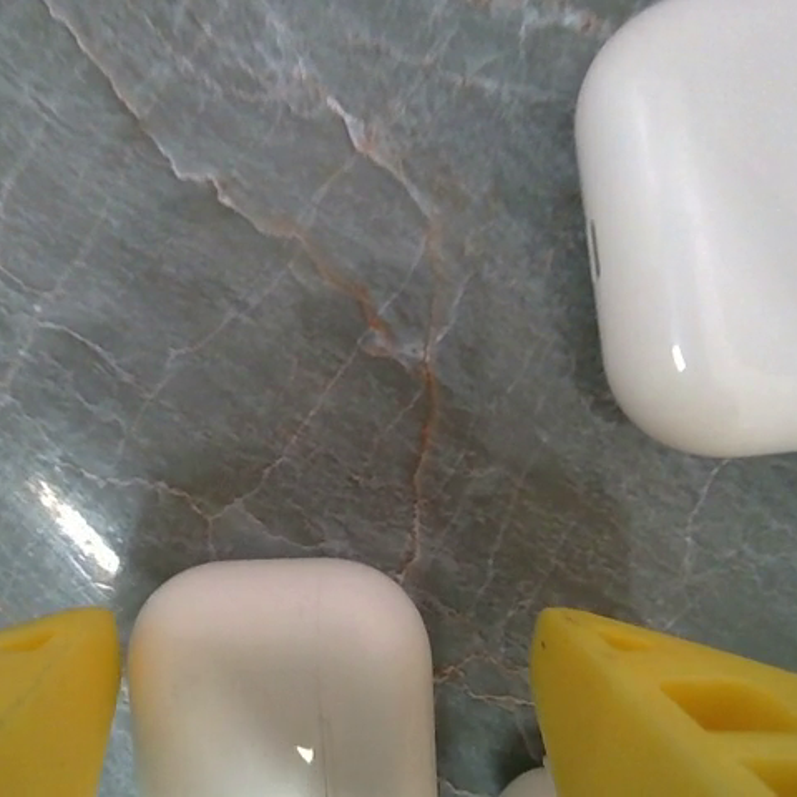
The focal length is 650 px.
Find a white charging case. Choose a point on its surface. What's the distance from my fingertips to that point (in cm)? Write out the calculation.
Where the fingertips would meet: pixel (324, 637), depth ≈ 9.3 cm
White charging case: pixel (279, 673), depth ≈ 8.6 cm
Forward = object depth - fingertip depth = 8.6 - 9.3 = -0.7 cm
Right of the fingertips ≈ -0.6 cm
Down from the fingertips ≈ 0.2 cm
Total distance = sqrt(forward^2 + right^2 + down^2) = sqrt((-0.7)^2 + (-0.6)^2 + 0.2^2) = 0.9 cm
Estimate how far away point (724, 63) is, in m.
0.074
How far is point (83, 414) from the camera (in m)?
0.106
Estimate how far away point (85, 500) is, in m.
0.107
